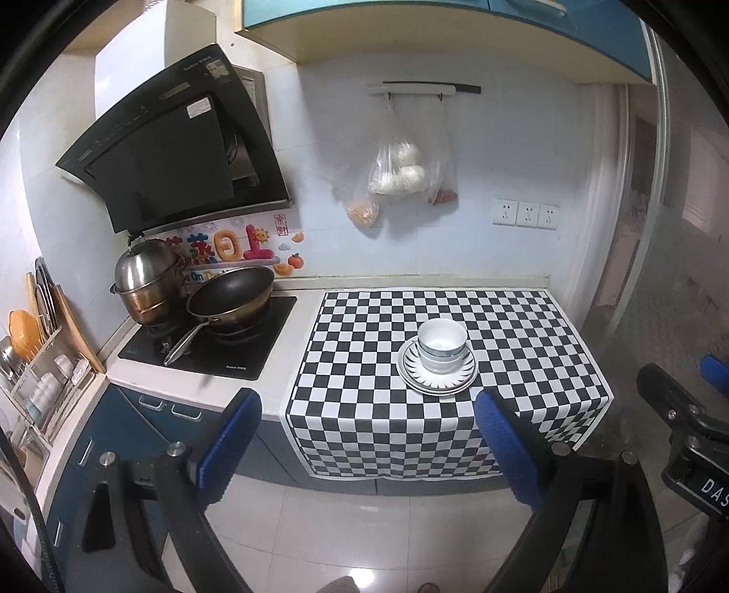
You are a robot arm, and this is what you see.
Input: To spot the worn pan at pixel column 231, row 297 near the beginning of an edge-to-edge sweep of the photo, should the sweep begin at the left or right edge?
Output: left
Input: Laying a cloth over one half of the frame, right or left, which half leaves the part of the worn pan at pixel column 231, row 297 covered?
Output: left
